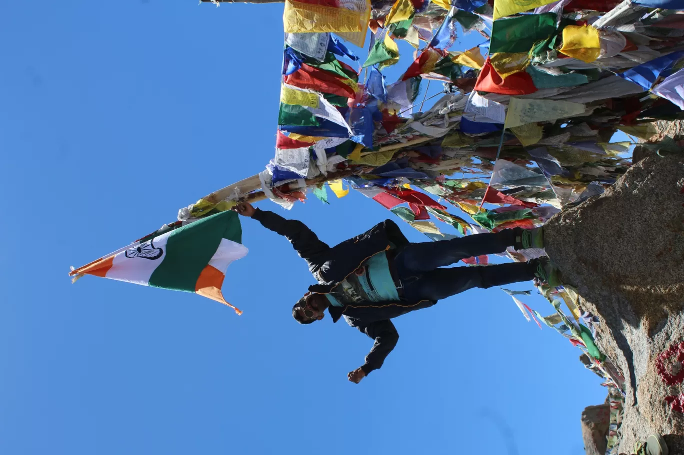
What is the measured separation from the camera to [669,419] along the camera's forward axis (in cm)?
289

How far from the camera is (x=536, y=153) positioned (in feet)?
13.1

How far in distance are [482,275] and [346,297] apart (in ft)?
3.43

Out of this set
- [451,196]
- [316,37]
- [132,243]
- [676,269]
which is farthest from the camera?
[451,196]

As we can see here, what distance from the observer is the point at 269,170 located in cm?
435

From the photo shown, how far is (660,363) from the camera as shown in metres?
2.96

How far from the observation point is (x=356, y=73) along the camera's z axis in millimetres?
3893

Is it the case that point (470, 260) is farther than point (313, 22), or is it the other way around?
point (470, 260)

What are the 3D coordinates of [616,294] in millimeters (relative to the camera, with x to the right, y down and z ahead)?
(1676, 412, 3209)

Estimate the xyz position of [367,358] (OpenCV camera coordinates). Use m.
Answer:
(0.20, 1.05, 4.21)

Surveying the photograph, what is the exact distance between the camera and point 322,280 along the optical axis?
4.07 metres

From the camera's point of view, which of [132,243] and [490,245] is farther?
[132,243]

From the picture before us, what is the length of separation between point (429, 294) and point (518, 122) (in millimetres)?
1381

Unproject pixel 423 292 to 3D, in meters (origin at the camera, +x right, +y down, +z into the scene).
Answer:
(0.60, 0.48, 3.92)

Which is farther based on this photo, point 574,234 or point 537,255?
point 537,255

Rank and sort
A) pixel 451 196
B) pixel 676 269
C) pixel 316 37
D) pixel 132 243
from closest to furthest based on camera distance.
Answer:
pixel 676 269
pixel 316 37
pixel 132 243
pixel 451 196

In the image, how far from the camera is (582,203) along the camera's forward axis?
128 inches

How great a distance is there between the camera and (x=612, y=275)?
10.4ft

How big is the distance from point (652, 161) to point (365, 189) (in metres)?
2.47

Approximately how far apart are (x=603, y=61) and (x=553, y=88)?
0.34 m

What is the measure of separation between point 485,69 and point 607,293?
5.23 ft

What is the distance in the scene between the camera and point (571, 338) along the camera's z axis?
6.29 m

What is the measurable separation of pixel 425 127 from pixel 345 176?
2.87 feet
